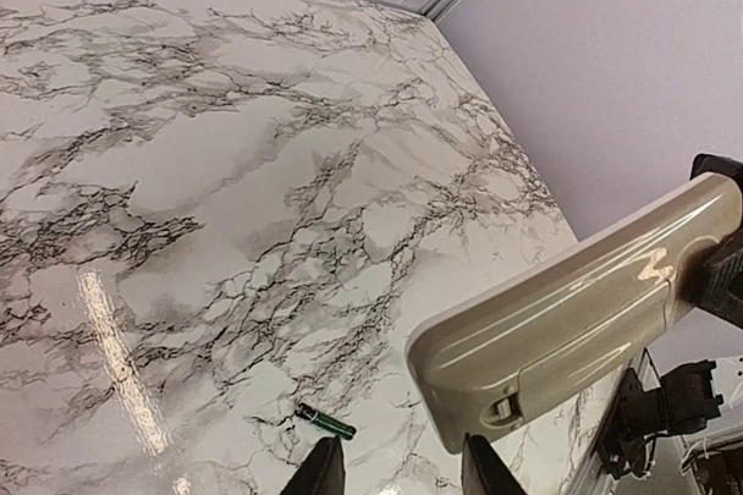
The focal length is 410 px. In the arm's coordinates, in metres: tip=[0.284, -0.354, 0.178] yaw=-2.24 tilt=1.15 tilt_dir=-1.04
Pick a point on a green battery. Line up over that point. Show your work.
Green battery: pixel (306, 412)
Spot straight below the gripper: (225, 464)
Gap right in the picture: about 0.047 m
Gap up in the picture: about 0.040 m
Picture right, in the arm's axes = (cos(yaw), sin(yaw)) = (cos(-2.24), sin(-2.24)) = (-0.620, -0.784)
Picture up, in the arm's axes = (-sin(yaw), cos(yaw)) = (0.784, -0.620)
Move = gap right * picture right + gap up * picture up = 0.047 * (-0.620, -0.784) + 0.040 * (0.784, -0.620) = (0.002, -0.062) m
New position = tip + move = (0.284, -0.354) + (0.002, -0.062) = (0.286, -0.416) m
Length of the move = sqrt(0.002^2 + (-0.062)^2) = 0.062 m
Lined up to begin with (within 0.02 m)? 0.062 >= 0.02, so no
